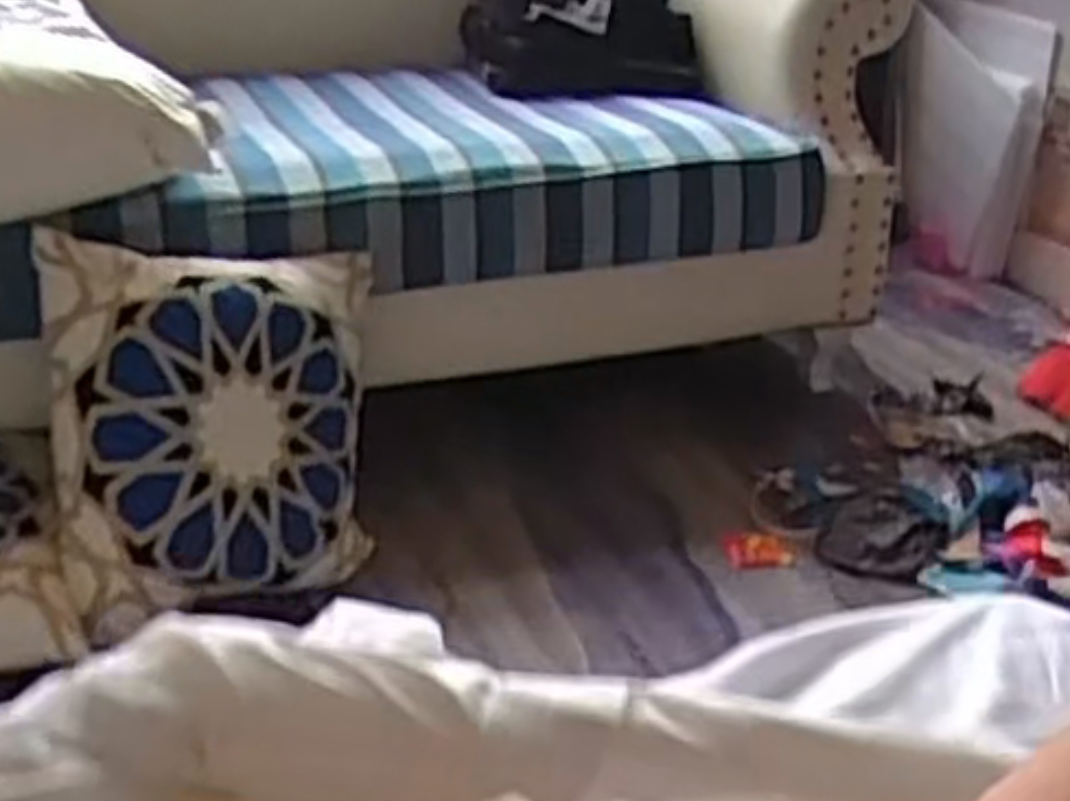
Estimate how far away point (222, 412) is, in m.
1.468
